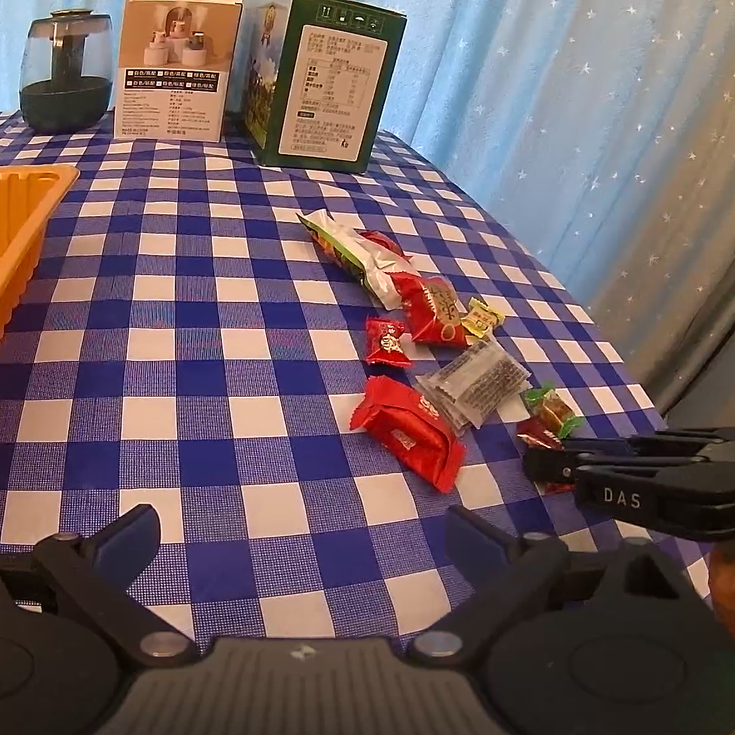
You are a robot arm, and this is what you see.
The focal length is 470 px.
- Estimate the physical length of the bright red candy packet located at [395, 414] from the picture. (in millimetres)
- 64 mm.
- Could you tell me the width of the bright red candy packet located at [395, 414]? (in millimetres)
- 33 mm.
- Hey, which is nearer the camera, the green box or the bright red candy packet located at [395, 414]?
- The bright red candy packet.
